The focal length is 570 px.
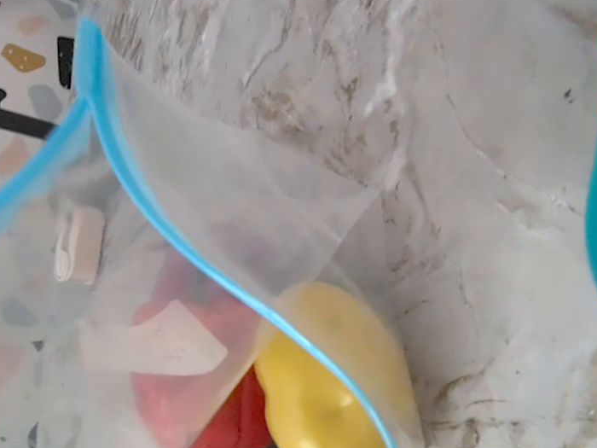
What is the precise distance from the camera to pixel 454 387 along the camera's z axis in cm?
25.5

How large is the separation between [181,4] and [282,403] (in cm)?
38.3

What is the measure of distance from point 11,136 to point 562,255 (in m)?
0.654

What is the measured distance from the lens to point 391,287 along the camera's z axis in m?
0.295

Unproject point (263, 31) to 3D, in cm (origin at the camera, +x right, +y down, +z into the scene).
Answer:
(-1.9, -12.1, 42.6)

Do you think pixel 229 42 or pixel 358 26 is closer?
pixel 358 26

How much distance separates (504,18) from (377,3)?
0.090m

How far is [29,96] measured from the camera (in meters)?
0.739

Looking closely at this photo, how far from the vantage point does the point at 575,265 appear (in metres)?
0.219

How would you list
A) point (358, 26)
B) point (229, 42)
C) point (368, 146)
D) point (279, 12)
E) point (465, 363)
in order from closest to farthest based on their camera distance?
point (465, 363) < point (368, 146) < point (358, 26) < point (279, 12) < point (229, 42)

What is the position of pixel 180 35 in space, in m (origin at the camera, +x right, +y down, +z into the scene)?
(-0.089, -0.140, 0.519)

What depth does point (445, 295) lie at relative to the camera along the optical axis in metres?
0.267

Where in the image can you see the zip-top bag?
[221, 206]

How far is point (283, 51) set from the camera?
1.319 feet

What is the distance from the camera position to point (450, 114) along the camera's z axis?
28.4cm

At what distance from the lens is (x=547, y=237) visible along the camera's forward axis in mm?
231

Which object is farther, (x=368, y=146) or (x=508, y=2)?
(x=368, y=146)

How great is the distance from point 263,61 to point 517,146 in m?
0.218
